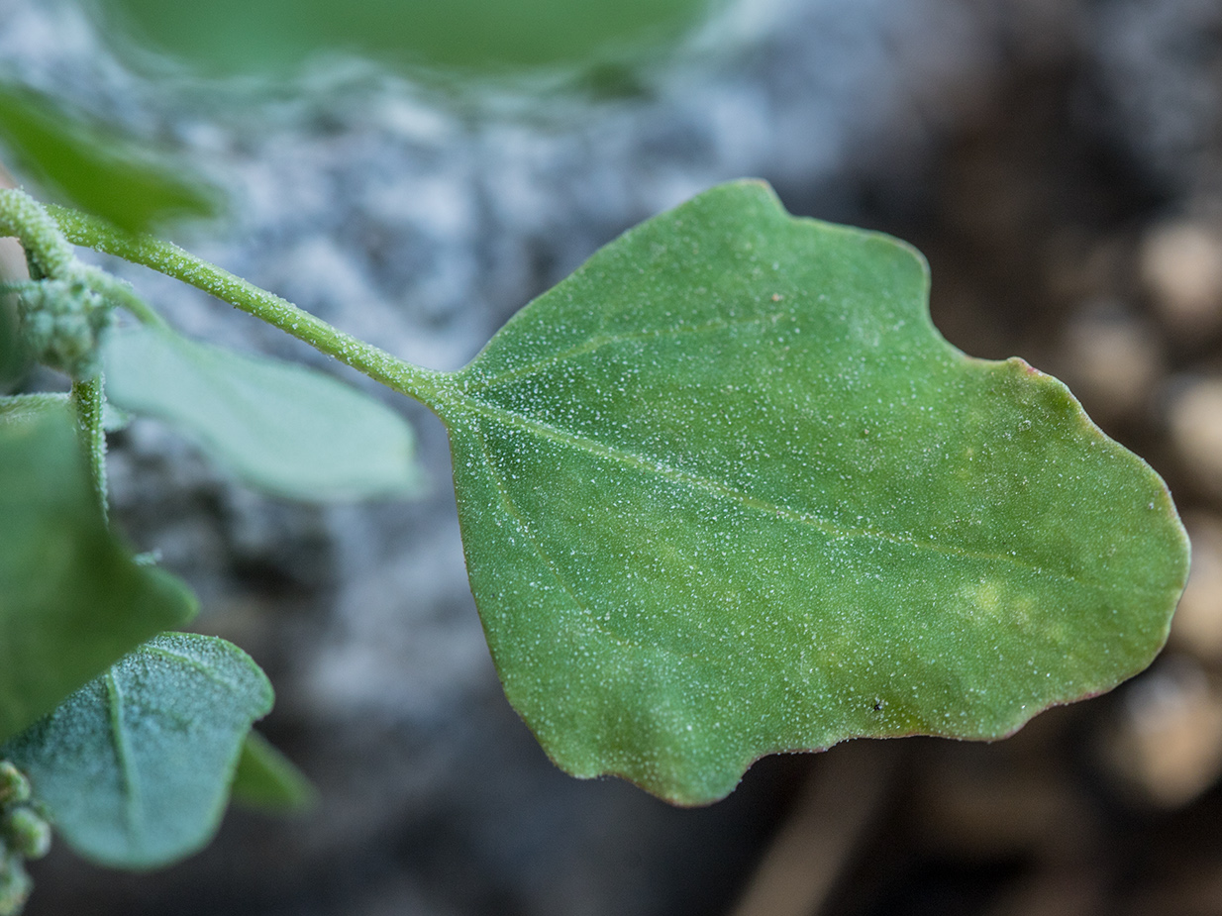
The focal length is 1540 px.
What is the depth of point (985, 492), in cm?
6.1
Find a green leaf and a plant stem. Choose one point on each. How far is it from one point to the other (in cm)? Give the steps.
Green leaf: at (785, 509), depth ≈ 6.3 cm
Plant stem: at (252, 303), depth ≈ 5.8 cm
Difference in the image plane ≈ 2.2 cm
Depth difference = 6.3 - 5.8 = 0.5 cm
Distance = √(difference in the image plane² + depth difference²) = √(2.2² + 0.5²) = 2.3 cm
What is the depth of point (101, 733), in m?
0.059
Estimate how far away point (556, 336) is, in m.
0.067
